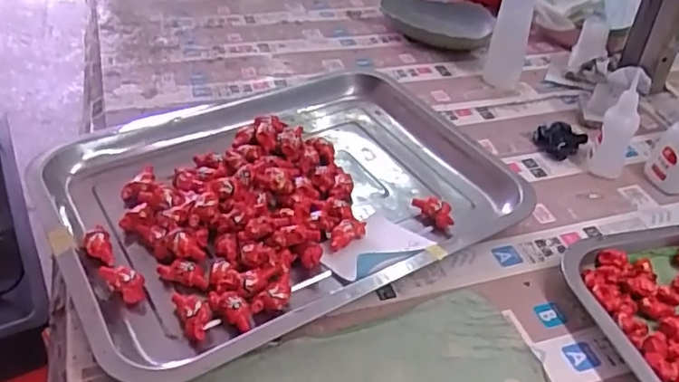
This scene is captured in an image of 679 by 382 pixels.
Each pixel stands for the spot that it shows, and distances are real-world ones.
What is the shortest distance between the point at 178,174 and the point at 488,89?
34.7 cm

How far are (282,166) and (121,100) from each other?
0.683 ft

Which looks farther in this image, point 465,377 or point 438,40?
point 438,40

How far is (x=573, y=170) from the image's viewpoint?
557mm

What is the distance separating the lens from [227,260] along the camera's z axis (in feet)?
1.407

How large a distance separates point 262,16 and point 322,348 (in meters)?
0.542

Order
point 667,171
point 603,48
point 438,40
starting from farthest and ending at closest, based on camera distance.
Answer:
1. point 438,40
2. point 603,48
3. point 667,171

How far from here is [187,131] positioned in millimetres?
539

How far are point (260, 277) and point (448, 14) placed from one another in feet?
1.727

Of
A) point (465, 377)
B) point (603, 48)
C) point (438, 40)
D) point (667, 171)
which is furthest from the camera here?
point (438, 40)

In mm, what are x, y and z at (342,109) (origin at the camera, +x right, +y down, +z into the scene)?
(3, -82, 612)

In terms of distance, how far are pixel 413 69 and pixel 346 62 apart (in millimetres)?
81

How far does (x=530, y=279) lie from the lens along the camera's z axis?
451 millimetres

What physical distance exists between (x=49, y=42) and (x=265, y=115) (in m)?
2.159

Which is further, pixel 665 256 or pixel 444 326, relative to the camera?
pixel 665 256

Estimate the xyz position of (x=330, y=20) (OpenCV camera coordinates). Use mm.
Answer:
(-12, -229, 810)

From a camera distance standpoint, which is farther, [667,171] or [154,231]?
[667,171]

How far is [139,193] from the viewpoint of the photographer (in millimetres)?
463

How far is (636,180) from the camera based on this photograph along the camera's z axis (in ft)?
1.800

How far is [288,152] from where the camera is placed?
1.742 ft

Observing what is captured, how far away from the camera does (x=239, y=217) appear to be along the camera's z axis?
0.444 m

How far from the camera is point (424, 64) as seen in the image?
0.702 metres

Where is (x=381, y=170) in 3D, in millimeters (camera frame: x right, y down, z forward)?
(37, -18, 537)
